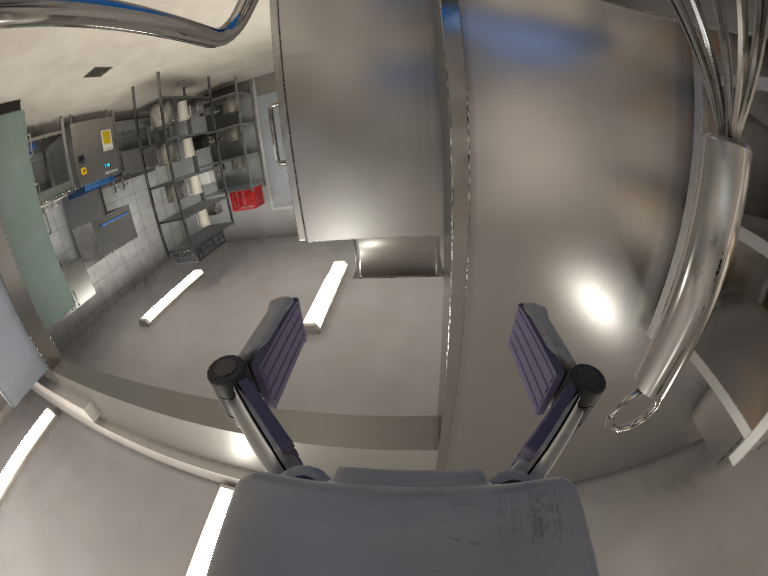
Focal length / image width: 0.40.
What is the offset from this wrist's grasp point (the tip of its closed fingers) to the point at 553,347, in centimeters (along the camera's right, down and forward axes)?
(5.1, 0.6, -3.7)

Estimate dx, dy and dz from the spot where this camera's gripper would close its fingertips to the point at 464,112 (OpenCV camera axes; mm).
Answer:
(123, -307, 304)

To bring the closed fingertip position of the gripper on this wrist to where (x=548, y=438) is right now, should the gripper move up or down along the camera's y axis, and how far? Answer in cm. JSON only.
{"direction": "down", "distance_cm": 2.6}

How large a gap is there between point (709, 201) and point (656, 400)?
0.137m

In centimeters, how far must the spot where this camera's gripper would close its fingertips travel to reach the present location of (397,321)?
228.7

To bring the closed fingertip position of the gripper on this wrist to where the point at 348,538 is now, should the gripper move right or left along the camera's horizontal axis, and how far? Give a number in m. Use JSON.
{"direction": "left", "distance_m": 0.017}

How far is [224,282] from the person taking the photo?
3.315 meters

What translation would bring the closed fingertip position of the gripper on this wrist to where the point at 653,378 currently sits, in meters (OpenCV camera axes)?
(0.141, 0.036, -0.015)

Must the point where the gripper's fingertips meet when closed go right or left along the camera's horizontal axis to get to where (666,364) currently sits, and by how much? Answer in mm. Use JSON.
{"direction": "right", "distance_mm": 142}

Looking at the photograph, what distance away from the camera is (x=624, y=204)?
476mm

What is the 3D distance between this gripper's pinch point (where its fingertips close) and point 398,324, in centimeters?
225.4

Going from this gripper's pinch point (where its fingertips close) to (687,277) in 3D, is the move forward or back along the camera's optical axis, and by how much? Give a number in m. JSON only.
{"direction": "back", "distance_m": 0.040}

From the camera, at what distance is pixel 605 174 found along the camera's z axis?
45.5 centimetres

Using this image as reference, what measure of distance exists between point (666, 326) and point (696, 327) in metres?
0.018

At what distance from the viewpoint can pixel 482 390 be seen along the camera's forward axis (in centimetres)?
75.4

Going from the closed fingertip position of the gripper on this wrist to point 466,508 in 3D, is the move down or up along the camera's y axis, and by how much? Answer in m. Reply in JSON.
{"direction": "down", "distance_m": 0.024}

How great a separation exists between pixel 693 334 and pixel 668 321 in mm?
17

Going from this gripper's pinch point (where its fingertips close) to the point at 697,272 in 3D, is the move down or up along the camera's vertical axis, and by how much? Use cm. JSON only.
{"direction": "up", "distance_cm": 2.2}

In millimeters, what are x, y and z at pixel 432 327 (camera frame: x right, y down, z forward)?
(370, 302, 2300)

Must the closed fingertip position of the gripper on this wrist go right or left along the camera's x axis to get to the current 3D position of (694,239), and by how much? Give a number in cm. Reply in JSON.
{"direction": "right", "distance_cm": 13.4}
